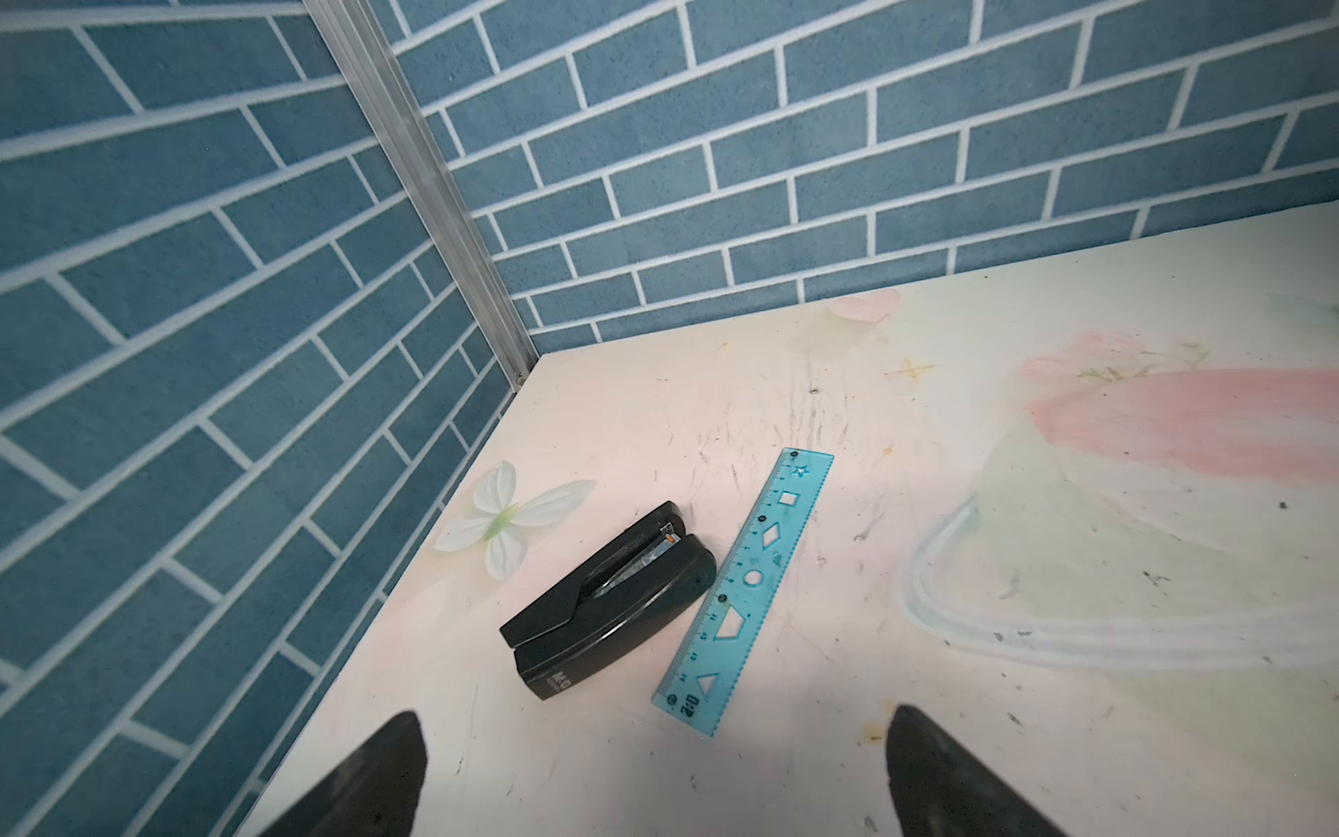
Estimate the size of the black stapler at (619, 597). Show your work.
True span ≈ 9.6 cm
Edge pixels: (519, 674), (697, 538)
Span in the image = √((697 - 519)² + (674 - 538)²) = 224 px
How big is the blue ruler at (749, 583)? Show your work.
True span ≈ 15.4 cm
Edge pixels: (681, 721), (816, 452)
Span in the image = √((816 - 681)² + (721 - 452)²) = 301 px
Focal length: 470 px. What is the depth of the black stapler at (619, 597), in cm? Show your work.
Distance from the camera = focal length × true span / span in the image = 470 × 9.6 / 224 = 20.1 cm
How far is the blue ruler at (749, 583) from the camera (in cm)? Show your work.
Distance from the camera = focal length × true span / span in the image = 470 × 15.4 / 301 = 24.0 cm
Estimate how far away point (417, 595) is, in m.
0.29
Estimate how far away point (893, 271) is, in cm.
40.4
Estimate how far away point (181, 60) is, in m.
0.28
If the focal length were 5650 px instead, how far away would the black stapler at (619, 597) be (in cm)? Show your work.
Distance from the camera = focal length × true span / span in the image = 5650 × 9.6 / 224 = 242.1 cm
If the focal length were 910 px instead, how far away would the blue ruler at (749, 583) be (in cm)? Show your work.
Distance from the camera = focal length × true span / span in the image = 910 × 15.4 / 301 = 46.6 cm
